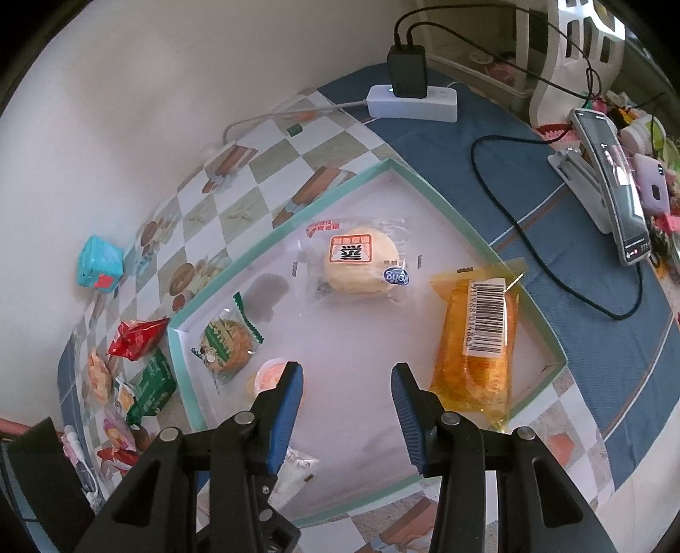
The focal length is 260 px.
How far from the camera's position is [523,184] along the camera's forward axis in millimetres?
205

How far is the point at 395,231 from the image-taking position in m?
0.188

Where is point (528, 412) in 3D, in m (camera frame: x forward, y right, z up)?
(0.155, 0.144, -0.088)

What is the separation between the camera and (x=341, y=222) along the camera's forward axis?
0.198 metres

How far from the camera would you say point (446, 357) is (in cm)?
14.8

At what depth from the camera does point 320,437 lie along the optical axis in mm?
194

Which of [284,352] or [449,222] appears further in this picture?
[284,352]

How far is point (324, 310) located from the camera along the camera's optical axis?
0.734ft

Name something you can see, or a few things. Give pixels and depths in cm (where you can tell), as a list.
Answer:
- round bun (361, 268): 17.8 cm
- stand (582, 186)
- orange packet (476, 336): 13.9 cm
- power strip (412, 102): 24.4 cm

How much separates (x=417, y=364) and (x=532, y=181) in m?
0.226

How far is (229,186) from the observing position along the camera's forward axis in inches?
12.59

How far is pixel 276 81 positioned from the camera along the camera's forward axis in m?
0.309

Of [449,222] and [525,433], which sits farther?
[449,222]

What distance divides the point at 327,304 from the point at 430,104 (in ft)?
0.877

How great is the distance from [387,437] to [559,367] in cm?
14.1

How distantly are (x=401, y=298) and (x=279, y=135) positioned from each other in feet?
0.991

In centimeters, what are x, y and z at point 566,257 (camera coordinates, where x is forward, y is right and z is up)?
(17.5, 20.5, 4.0)

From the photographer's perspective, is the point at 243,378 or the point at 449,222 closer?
the point at 449,222
